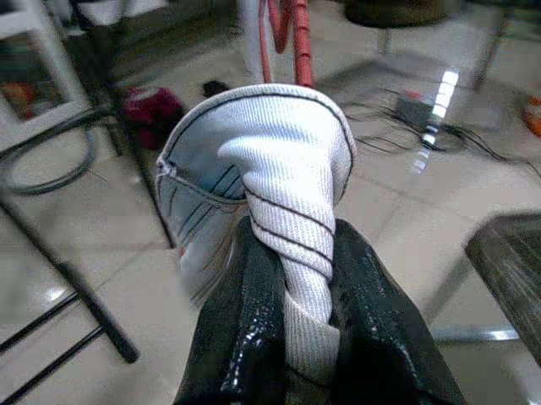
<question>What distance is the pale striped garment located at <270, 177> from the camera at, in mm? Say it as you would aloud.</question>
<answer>Seventy millimetres</answer>
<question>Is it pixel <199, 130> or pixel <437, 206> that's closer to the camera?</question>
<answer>Pixel <199, 130></answer>
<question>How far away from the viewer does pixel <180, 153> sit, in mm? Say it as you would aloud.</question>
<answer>One hundred one millimetres</answer>
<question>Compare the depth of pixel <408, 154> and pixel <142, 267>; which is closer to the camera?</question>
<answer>Pixel <142, 267></answer>
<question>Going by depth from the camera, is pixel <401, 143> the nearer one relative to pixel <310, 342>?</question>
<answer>No</answer>
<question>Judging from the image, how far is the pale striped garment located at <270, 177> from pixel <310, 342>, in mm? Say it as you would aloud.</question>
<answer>Thirty-two millimetres</answer>
